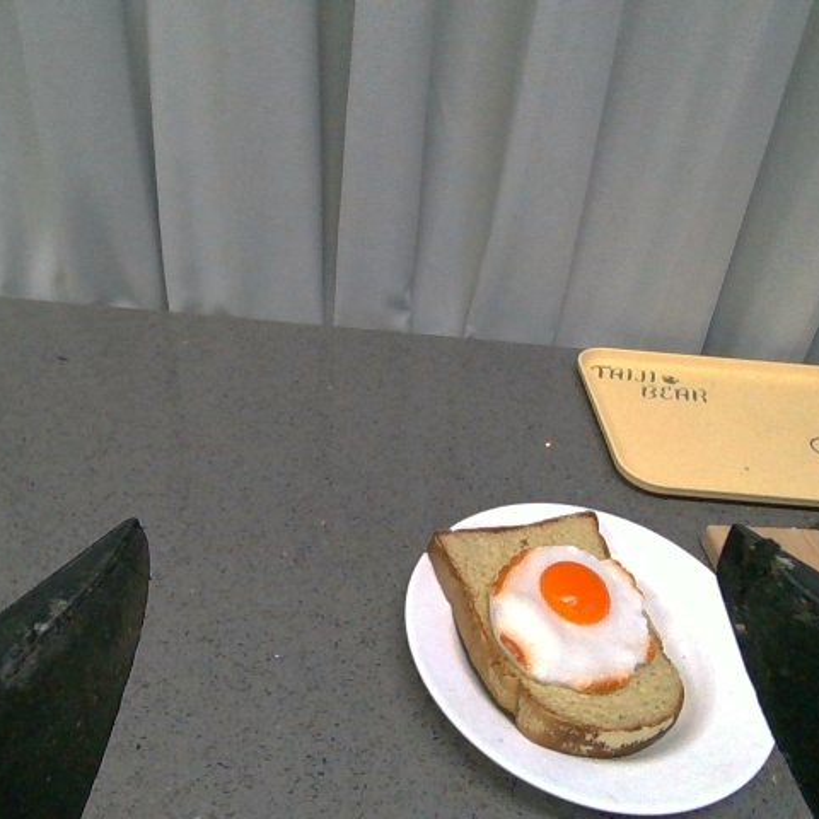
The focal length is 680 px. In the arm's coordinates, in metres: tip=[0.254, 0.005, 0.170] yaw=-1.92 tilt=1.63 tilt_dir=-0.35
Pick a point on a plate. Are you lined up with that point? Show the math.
Plate: at (649, 780)
Going straight down, the gripper lands: below the picture
Error right in the picture ~ 0.129 m
Error up in the picture ~ 0.122 m
Picture right, in the arm's axes = (cos(yaw), sin(yaw)) = (cos(-1.92), sin(-1.92)) = (-0.342, -0.940)
Picture up, in the arm's axes = (-sin(yaw), cos(yaw)) = (0.940, -0.342)
Move = error right * picture right + error up * picture up = 0.129 * (-0.342, -0.940) + 0.122 * (0.940, -0.342) = (0.071, -0.163) m
Target = tip + move = (0.254, 0.005) + (0.071, -0.163) = (0.325, -0.158) m
Length of the move = sqrt(0.071**2 + (-0.163)**2) = 0.178 m
Lined up (within 0.02 m)? 0.178 >= 0.02, so no
